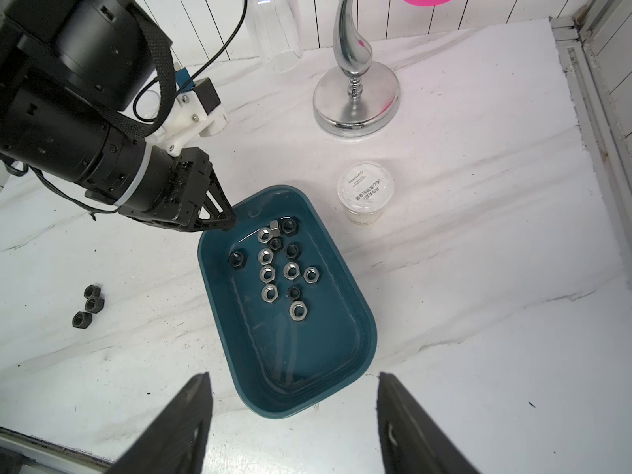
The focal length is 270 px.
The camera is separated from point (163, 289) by 0.396 metres.
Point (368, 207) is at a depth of 0.340 metres.
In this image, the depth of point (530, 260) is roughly 0.346 metres.
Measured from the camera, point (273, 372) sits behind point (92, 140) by 0.161 metres.
